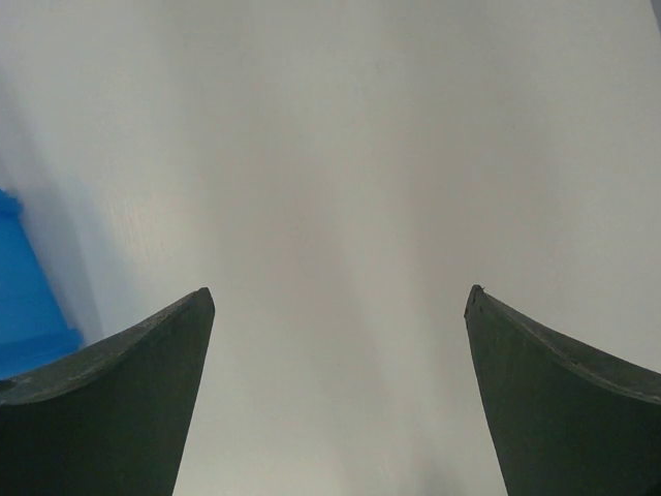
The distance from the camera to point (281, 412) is 370 mm.
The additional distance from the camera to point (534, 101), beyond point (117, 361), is 244 mm.
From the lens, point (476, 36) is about 339 mm away.
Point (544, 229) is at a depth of 333 mm.
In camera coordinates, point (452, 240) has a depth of 345 mm.
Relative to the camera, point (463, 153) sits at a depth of 343 mm.
